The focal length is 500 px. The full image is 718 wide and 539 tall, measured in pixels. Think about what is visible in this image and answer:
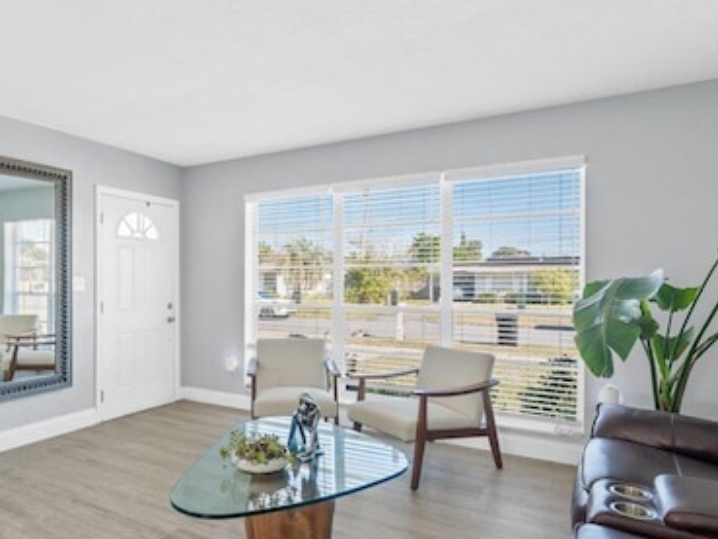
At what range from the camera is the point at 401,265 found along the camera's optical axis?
14.8ft

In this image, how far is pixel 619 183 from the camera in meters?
3.88

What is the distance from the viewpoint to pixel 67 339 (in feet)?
12.9

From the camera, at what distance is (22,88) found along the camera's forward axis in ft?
10.0

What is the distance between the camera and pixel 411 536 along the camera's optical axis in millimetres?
2605

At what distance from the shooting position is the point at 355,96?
3580mm

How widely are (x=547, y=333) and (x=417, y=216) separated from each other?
1.36 metres

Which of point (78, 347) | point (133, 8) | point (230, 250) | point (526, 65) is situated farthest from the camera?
point (230, 250)

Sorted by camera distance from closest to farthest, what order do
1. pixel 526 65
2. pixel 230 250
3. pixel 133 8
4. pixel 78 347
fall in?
pixel 133 8 → pixel 526 65 → pixel 78 347 → pixel 230 250

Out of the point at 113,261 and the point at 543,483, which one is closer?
the point at 543,483

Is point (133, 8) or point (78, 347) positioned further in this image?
point (78, 347)

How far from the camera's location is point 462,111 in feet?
13.2

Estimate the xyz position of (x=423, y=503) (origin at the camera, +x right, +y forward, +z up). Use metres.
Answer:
(0.35, 3.01, -1.37)

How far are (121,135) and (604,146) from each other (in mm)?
3775

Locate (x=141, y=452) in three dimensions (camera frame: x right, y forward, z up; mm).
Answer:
(-1662, 3544, -1386)

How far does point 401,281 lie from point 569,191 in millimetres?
1413

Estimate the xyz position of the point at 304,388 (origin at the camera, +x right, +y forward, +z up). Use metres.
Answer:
(-0.46, 3.93, -0.94)

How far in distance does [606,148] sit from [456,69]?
1.36 metres

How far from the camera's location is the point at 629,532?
167 centimetres

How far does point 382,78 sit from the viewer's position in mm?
3305

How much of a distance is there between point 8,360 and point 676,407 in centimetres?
447

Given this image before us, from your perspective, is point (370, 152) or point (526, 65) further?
point (370, 152)

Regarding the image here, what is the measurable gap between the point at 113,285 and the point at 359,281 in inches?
90.7
